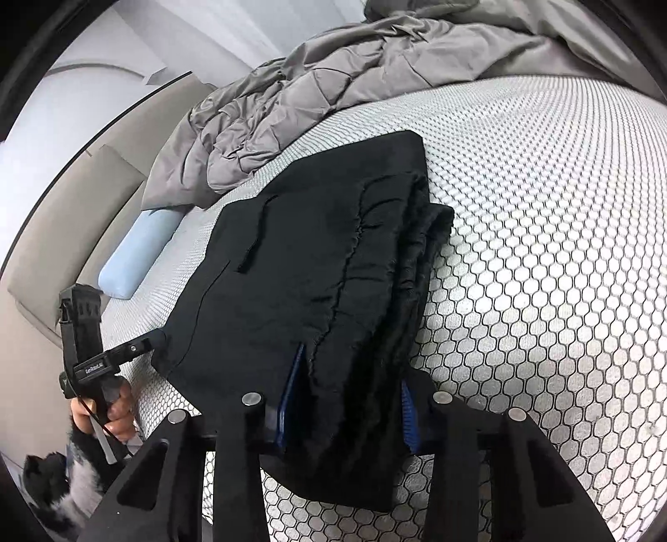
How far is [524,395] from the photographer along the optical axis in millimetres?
90

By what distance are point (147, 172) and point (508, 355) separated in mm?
1854

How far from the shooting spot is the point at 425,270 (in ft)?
0.466

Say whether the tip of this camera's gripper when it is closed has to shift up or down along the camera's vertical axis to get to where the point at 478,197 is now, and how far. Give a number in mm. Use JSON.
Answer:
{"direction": "up", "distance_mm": 106}

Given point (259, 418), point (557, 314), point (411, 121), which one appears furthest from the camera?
point (411, 121)

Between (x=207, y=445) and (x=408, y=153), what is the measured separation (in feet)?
0.844

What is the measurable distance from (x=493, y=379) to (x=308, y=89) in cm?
68.5

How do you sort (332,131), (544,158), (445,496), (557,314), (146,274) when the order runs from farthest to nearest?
(146,274)
(332,131)
(544,158)
(557,314)
(445,496)

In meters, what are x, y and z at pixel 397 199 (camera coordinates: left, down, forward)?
(-0.036, -0.058, 0.157)

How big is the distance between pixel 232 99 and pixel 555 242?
1.007 meters

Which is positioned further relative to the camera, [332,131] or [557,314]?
[332,131]

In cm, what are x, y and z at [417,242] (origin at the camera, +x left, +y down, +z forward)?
(-4.4, -2.6, 14.2)

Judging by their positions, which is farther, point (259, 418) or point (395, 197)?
point (395, 197)

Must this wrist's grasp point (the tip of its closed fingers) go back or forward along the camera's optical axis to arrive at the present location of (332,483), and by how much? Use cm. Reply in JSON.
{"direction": "back", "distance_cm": 3.9}

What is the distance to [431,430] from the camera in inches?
2.53

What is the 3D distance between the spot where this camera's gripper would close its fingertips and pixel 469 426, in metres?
0.078

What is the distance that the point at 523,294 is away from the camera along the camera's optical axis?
0.116 metres

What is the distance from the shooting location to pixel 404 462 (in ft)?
0.327

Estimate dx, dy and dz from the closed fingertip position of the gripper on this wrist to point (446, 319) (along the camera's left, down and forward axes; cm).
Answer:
(-5.7, -1.9, 0.4)

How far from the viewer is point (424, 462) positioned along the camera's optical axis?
96 mm

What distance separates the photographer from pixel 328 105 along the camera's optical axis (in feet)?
1.677

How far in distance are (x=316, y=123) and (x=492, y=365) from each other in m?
0.636

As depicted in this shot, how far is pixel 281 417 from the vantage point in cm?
7.1

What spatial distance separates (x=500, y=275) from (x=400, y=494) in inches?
5.09

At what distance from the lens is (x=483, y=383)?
105 millimetres

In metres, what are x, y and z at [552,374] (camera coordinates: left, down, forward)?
(-0.101, 0.041, 0.087)

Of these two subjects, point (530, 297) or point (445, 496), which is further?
point (530, 297)
